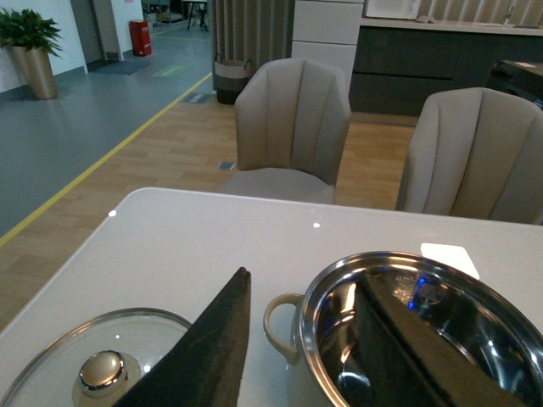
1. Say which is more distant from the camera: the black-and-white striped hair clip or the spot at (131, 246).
not in frame
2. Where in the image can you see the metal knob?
(102, 371)
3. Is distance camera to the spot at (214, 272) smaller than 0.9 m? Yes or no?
yes
